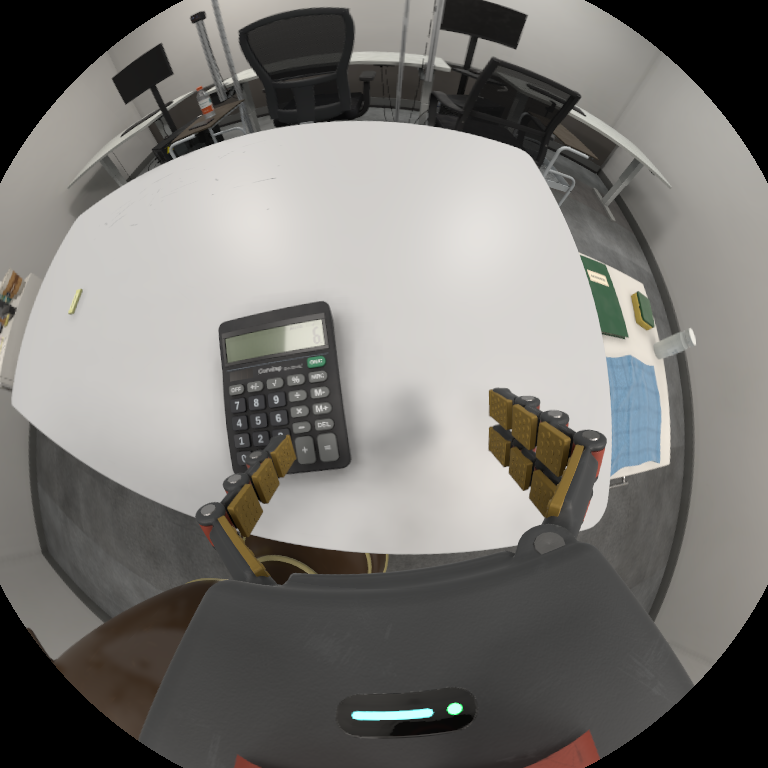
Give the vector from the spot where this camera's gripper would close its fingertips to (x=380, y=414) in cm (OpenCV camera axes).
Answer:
(-0.7, -0.5, 7.5)

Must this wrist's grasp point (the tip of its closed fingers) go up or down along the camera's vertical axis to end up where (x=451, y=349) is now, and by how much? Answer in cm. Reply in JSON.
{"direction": "up", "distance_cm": 6.8}

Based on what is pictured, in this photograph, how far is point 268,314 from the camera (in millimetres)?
225

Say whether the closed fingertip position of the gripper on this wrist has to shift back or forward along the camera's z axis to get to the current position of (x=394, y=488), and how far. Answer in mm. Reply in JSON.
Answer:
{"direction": "forward", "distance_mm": 62}

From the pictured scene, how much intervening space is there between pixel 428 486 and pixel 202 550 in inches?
48.70

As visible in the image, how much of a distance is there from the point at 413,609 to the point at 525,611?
20mm

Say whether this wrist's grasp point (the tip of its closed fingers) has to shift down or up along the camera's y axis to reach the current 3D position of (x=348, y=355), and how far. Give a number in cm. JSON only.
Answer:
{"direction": "up", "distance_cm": 6.1}

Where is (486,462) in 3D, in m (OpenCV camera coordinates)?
(0.100, 0.077, 0.235)

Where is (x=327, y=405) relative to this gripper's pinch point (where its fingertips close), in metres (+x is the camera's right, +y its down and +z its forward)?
(-0.053, -0.015, 0.056)

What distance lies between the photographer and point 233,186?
30.6 cm

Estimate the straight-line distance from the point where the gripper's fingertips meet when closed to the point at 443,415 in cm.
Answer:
9.3

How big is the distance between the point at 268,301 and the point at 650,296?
257.0 cm

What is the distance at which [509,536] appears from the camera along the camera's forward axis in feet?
0.719

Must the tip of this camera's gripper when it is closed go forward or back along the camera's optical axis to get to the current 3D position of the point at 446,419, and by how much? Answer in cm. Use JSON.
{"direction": "forward", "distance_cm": 7.6}

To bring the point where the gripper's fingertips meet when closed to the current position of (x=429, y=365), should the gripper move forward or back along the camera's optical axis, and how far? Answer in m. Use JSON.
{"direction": "forward", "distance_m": 0.087}

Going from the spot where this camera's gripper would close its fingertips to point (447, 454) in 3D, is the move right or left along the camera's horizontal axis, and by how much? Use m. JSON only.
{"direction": "right", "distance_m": 0.056}

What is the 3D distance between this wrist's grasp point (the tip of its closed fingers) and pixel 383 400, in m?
0.080

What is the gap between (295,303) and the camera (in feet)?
0.855

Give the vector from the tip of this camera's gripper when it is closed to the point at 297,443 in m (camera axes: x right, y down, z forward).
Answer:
(-0.080, 0.019, 0.050)

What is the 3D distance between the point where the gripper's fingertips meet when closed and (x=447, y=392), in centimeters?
10.3
